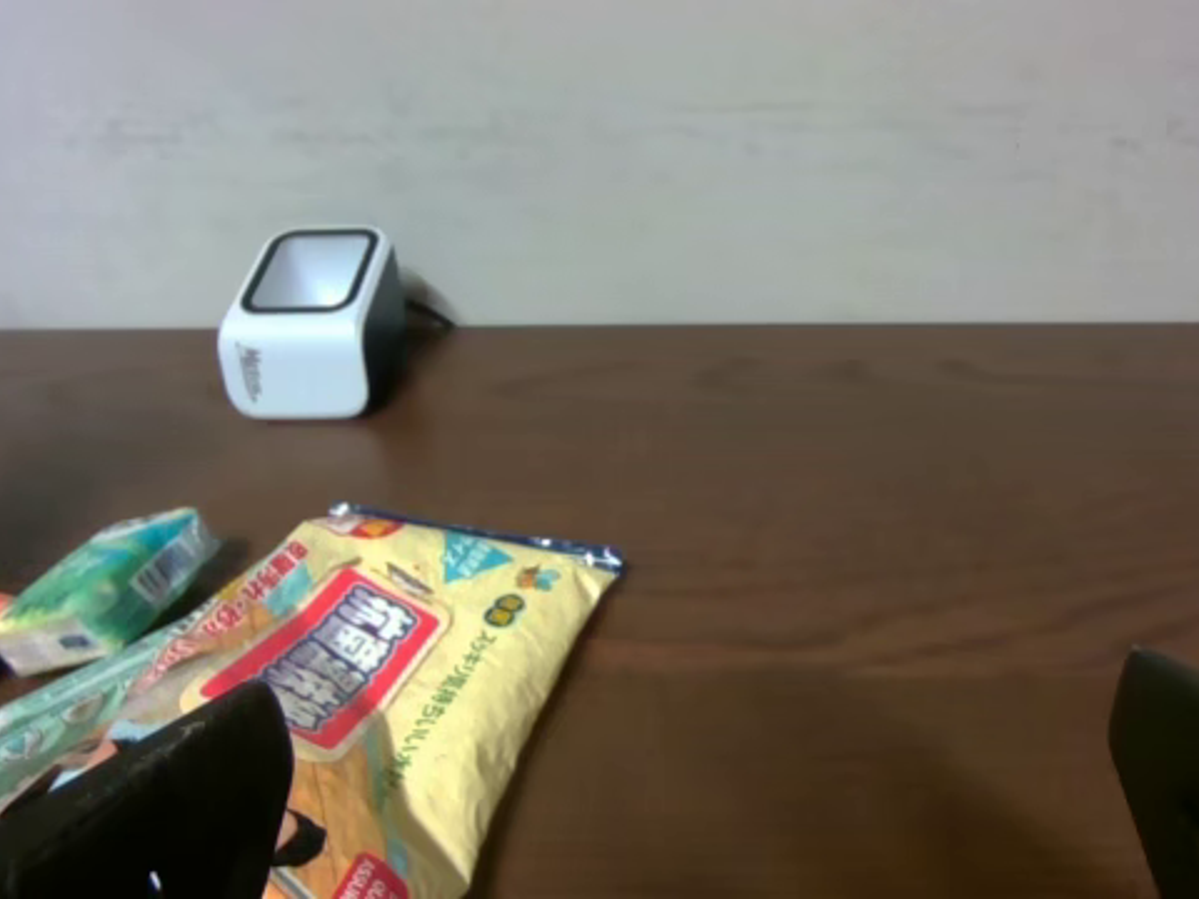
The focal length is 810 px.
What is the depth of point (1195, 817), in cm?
8.3
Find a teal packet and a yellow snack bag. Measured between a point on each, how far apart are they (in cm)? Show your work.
Teal packet: pixel (83, 610), depth ≈ 30.3 cm
Yellow snack bag: pixel (400, 623), depth ≈ 29.1 cm
Gap in the image plane ≈ 12.5 cm
Depth gap = 30.3 − 29.1 = 1.2 cm
Straight-line distance = √(gap in the image plane² + depth gap²) = √(12.5² + 1.2²) = 12.6 cm
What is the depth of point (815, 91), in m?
0.531
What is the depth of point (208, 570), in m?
0.375
